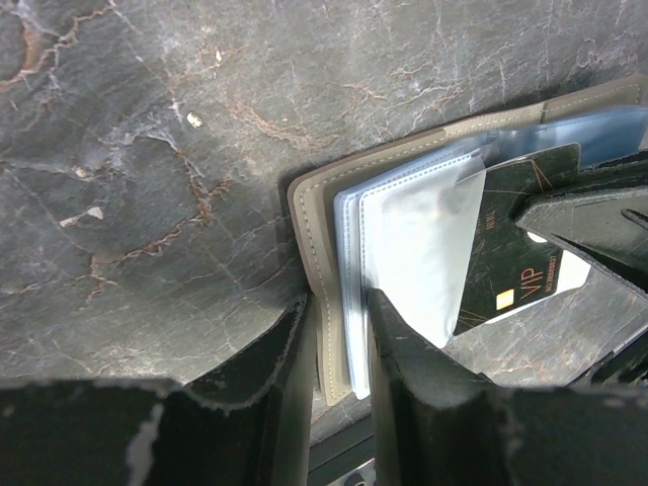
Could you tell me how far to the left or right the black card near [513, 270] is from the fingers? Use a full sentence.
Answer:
The sideways correction needed to align the end effector with the black card near [513, 270] is 7.3 cm right.
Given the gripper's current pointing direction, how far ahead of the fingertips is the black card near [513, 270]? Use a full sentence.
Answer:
The fingertips would draw even with the black card near [513, 270] after a forward move of 2.8 cm.
